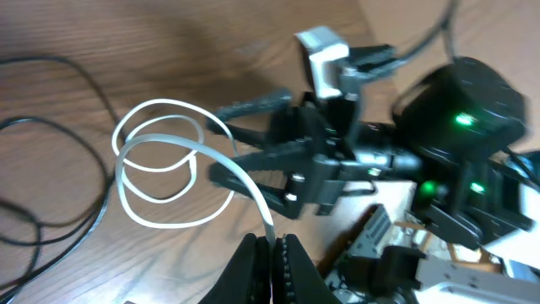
Taking the surface at (456,180) as the reference, the surface at (165,48) is farther away by 0.19 metres.
Taking the surface at (242,265) as the reference, the surface at (156,192) is farther away by 0.29 metres.
Taking the surface at (79,247) as the reference, the surface at (125,108) is farther away by 0.06 metres.
The vector from the surface at (156,192) to the surface at (456,180) has a length of 0.34 metres.
Relative to the camera, the surface at (140,169) sits at a depth of 0.36 metres.
